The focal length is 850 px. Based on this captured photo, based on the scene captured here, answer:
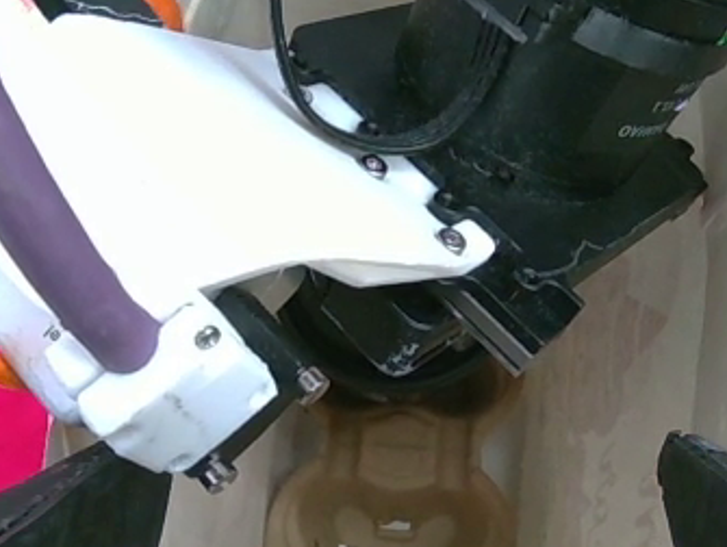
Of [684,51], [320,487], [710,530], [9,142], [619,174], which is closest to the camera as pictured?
[9,142]

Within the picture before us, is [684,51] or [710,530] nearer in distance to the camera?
[710,530]

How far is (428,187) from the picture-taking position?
0.508 ft

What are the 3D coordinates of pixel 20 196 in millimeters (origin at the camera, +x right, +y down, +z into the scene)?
(-34, -8, 88)

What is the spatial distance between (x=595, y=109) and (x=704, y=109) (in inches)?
2.61

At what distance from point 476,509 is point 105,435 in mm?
272

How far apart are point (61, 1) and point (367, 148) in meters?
0.374

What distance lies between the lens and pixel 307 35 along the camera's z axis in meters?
0.170

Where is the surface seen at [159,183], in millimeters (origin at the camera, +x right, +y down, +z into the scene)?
(-27, -12, 118)

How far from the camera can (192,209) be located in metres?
0.117

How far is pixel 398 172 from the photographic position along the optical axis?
0.154 metres

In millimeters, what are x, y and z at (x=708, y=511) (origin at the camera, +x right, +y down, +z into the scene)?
(52, 36, 122)

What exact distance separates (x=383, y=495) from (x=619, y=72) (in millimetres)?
255

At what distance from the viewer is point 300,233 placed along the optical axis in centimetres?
12.9

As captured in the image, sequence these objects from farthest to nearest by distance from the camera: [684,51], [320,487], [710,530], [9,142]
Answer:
1. [320,487]
2. [684,51]
3. [710,530]
4. [9,142]

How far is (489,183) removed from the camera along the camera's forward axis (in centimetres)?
15.9

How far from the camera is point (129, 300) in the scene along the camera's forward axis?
102mm

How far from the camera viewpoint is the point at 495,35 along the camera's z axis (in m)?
0.146

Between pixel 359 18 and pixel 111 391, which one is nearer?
pixel 111 391

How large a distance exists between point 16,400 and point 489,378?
201 millimetres

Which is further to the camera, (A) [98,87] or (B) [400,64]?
(B) [400,64]

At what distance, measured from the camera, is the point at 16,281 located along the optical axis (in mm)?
116

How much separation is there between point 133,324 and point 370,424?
268mm
